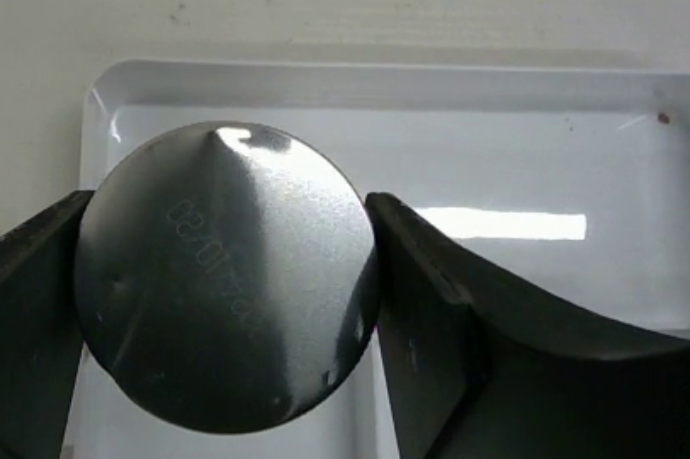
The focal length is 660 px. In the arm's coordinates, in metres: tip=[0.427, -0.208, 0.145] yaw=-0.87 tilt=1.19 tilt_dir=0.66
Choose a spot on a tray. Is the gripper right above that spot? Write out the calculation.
Tray: pixel (626, 189)
Going straight down, the gripper lands at: (231, 209)
Offset right in the image ≈ 0.182 m
Offset up in the image ≈ 0.035 m
Image right, in the arm's axes = (cos(yaw), sin(yaw)) = (cos(-0.87), sin(-0.87)) = (0.645, -0.764)
Image up, in the arm's axes = (-sin(yaw), cos(yaw)) = (0.764, 0.645)
Move = offset right × image right + offset up × image up = 0.182 × (0.645, -0.764) + 0.035 × (0.764, 0.645) = (0.144, -0.116) m
New position = tip + move = (0.427, -0.208) + (0.144, -0.116) = (0.571, -0.324) m
Distance to move = √(0.144² + (-0.116)²) = 0.185 m
Lined up (within 0.02 m)? 0.185 ≥ 0.02, so no
